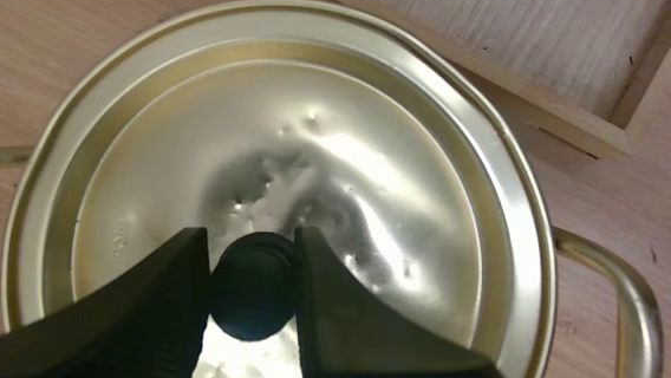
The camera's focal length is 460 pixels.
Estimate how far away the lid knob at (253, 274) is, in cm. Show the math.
Real size ~ 2.8 cm
Edge pixels: (253, 233), (253, 341)
Apparent size = 341 - 233 = 108 px
Depth = focal length * real size / apparent size = 460 * 2.8 / 108 = 11.9 cm
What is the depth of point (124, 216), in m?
0.147
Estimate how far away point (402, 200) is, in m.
0.142
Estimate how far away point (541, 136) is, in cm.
21.0
